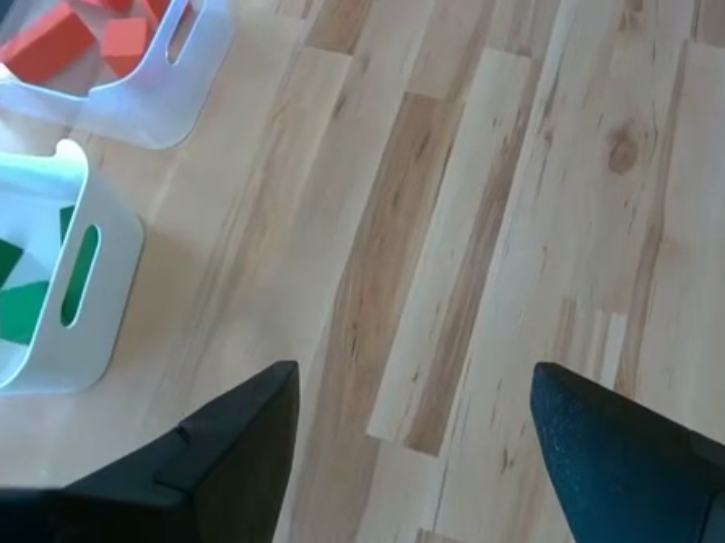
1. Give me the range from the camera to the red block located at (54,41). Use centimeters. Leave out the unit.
36.9
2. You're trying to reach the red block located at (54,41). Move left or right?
left
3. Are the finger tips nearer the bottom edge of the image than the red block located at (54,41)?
yes
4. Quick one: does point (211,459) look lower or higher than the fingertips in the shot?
lower
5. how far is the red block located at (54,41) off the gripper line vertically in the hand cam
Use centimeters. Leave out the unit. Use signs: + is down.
-10.0
